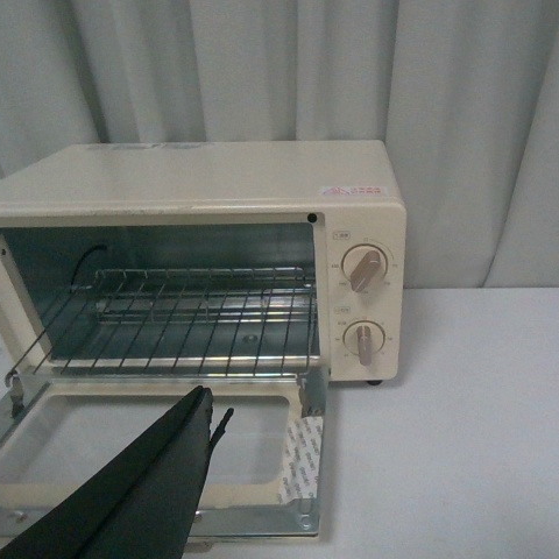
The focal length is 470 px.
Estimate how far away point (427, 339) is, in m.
0.521
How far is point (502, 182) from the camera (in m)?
0.544
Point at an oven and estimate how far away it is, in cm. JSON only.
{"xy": [146, 273], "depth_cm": 55.2}
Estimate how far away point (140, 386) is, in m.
0.416
